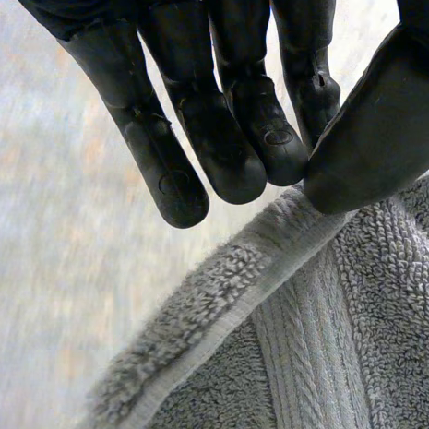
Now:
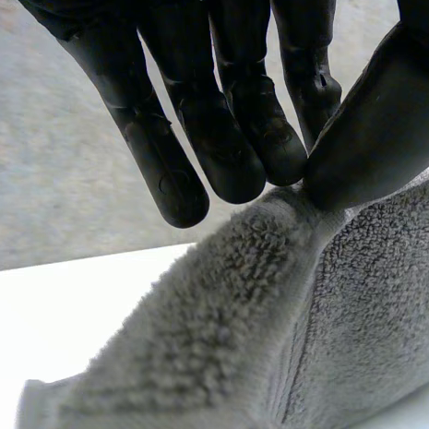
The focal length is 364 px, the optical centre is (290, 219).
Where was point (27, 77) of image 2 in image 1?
[140, 246]
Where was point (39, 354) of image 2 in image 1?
out of view
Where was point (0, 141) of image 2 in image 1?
[102, 317]
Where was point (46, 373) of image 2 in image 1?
out of view
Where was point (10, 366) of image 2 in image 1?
out of view
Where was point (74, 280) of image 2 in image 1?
out of view
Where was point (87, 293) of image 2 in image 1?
out of view
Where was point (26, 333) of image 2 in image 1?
out of view
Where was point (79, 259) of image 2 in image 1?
out of view
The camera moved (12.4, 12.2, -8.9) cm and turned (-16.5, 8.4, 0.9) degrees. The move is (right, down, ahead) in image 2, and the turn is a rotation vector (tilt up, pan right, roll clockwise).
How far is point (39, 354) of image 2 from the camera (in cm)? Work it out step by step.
Match in image 1: out of view, so can't triangulate
Depth by eye ≈ 39.7 cm
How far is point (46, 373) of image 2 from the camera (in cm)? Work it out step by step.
Match in image 1: out of view, so can't triangulate
Depth by eye ≈ 37.1 cm
